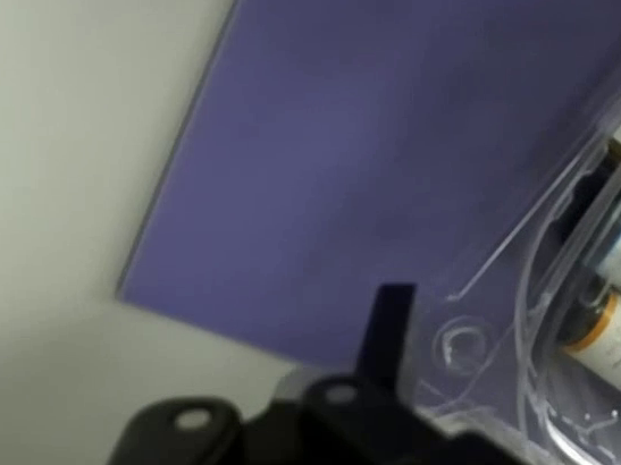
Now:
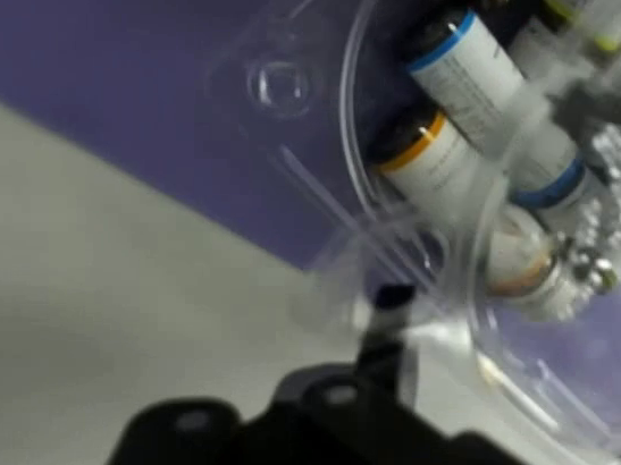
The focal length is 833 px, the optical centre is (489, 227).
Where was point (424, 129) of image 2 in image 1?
[601, 310]
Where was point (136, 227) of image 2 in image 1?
hidden
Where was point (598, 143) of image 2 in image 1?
out of view
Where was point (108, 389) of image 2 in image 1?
out of view
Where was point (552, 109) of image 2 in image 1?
out of view
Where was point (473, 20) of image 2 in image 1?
out of view
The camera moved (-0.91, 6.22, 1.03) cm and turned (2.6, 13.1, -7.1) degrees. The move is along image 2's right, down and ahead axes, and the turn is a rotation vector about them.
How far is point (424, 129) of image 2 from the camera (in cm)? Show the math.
Same point in image 1: (601, 310)
Lens distortion: small
Corrected for the turn = (601, 310) rotated by (-2.6, -13.1, 7.1) degrees = (397, 350)
Parallax in y = 350 − 129 = 221 px
Pixels from centre = 350 − 227 = 123 px
Depth = (focal length × move down − pixels from centre × move ahead) ÷ parallax = (833 × 6.22 − 123 × 1.03) ÷ 221 = (5181.26 − 126.69) ÷ 221 = 5054.57 ÷ 221 = 22.9 cm
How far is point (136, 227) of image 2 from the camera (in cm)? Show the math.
Same point in image 1: hidden, so can't triangulate
Depth by eye ≈ 22.7 cm
